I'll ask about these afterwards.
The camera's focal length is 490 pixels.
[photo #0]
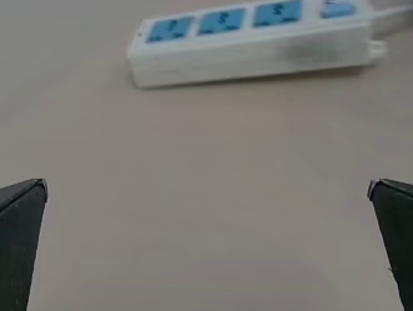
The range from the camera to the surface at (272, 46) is 31.9 centimetres.
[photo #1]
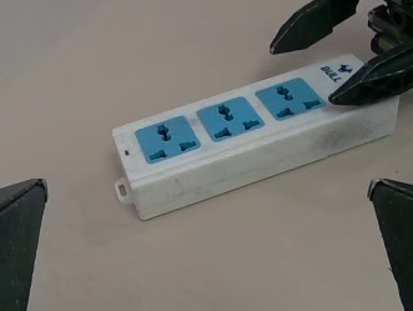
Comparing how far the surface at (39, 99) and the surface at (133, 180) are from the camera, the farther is the surface at (39, 99).
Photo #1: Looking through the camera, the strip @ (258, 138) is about 27.9 centimetres away.
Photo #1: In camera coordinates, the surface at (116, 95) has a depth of 36.6 centimetres.
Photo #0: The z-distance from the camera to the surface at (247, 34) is 32.1 centimetres.
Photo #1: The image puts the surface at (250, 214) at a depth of 28.4 centimetres.
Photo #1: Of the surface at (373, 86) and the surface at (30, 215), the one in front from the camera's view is the surface at (30, 215).
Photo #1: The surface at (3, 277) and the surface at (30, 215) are 1.7 centimetres apart.
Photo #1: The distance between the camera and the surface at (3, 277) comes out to 7.5 centimetres.
